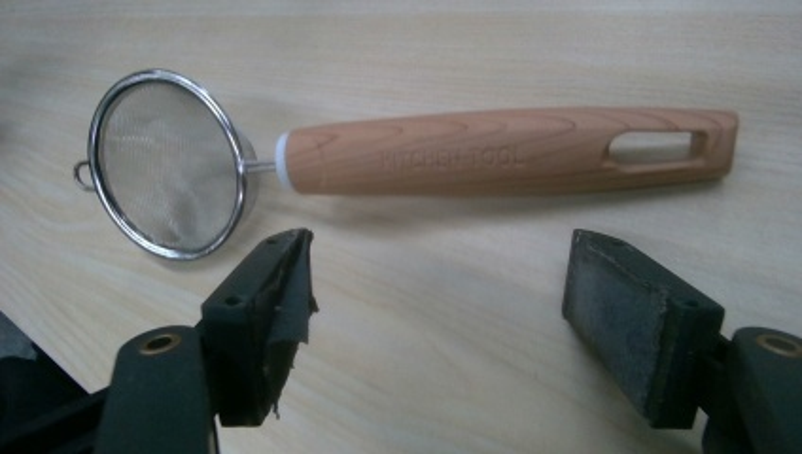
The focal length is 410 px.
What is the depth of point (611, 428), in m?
0.10
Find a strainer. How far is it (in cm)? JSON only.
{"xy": [171, 163], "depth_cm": 18.5}
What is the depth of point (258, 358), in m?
0.07
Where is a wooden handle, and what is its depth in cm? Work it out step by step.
Pixel: (502, 152)
Endpoints: (277, 161), (732, 143)
Apparent span = sqrt((732 - 277)**2 + (161 - 143)**2) = 455 px
True span ~ 12.5 cm
Distance = focal length * true span / apparent span = 410 * 12.5 / 455 = 11.3 cm
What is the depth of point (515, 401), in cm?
10.6
